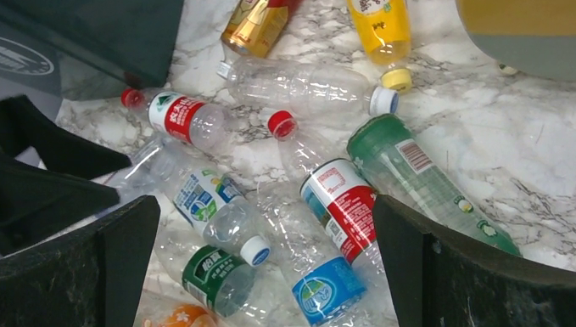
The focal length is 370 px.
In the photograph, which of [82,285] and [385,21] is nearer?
[82,285]

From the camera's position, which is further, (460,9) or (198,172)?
(198,172)

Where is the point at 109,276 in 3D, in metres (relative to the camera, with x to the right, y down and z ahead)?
(-0.052, 0.033, 0.106)

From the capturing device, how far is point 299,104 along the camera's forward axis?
462 millimetres

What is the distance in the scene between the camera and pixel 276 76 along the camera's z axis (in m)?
0.462

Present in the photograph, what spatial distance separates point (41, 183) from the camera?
26.1 cm

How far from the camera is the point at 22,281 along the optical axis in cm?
7.0

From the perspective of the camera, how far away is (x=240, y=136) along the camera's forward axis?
509 millimetres

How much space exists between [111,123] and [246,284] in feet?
1.399

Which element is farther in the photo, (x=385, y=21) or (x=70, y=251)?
(x=385, y=21)

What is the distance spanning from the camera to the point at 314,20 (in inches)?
19.69

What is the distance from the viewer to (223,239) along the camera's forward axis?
16.14 inches

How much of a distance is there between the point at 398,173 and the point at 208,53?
38.5cm

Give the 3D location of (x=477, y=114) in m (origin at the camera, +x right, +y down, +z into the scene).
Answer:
(0.192, -0.050, 0.374)

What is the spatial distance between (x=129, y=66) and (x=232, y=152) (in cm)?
21.0

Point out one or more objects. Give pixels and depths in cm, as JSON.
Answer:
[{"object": "red-and-blue-labelled bottle", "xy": [342, 200], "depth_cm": 35.0}]

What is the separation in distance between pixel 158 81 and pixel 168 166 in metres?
0.192

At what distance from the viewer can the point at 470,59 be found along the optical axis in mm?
391
